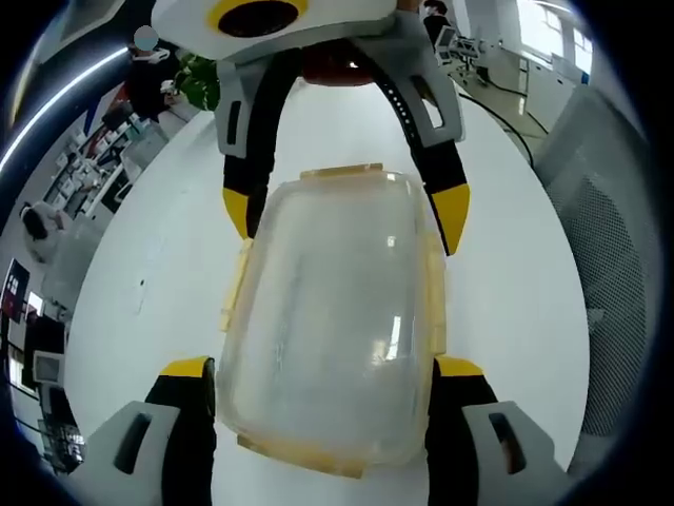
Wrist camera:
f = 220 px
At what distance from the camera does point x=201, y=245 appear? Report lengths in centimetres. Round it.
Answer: 28 cm
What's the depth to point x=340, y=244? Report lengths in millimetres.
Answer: 171 mm
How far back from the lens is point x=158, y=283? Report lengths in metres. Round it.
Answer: 0.27 m
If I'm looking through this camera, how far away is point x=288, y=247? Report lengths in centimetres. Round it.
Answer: 18 cm
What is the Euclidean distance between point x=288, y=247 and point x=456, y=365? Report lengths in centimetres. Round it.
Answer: 15 cm
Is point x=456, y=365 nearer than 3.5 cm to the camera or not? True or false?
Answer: false
